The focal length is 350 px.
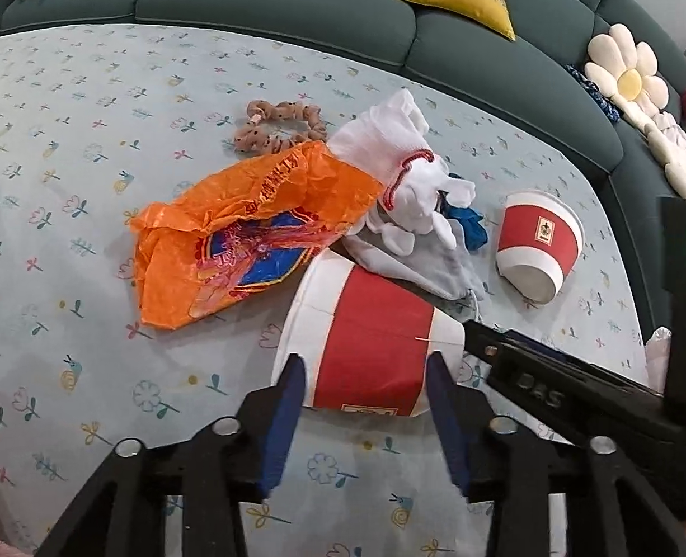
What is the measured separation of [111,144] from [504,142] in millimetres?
413

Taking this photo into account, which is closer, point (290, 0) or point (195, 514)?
point (195, 514)

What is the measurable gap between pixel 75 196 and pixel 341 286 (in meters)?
0.204

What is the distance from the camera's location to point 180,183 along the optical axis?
0.713 feet

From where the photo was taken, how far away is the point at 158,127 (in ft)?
0.772

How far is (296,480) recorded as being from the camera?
0.153 meters

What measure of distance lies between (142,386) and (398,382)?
0.132 m

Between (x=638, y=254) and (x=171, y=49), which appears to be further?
(x=638, y=254)

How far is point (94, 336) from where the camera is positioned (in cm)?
15.6

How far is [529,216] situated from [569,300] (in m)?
0.089

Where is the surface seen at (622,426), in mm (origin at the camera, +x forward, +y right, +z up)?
(73, 85, -47)

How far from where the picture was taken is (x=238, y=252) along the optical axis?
0.188 m

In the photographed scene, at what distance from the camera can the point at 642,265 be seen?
1.956 feet

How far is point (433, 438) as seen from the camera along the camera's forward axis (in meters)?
0.181

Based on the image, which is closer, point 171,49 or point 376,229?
point 376,229

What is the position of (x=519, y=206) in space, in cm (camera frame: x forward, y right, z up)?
(26.3, 15.0, 6.2)

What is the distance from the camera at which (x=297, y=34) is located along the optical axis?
0.616 meters

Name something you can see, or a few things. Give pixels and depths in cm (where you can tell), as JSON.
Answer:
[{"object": "red-and-white paper cup", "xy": [369, 349], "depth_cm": 15.6}, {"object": "blue strap", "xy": [469, 226], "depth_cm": 25.1}, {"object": "crumpled orange plastic bag", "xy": [251, 226], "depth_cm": 19.5}, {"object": "flowered tablecloth", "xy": [83, 131], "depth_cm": 21.4}, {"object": "white plastic bag", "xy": [657, 349]}, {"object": "brown scrunchie", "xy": [279, 126], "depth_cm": 26.4}]
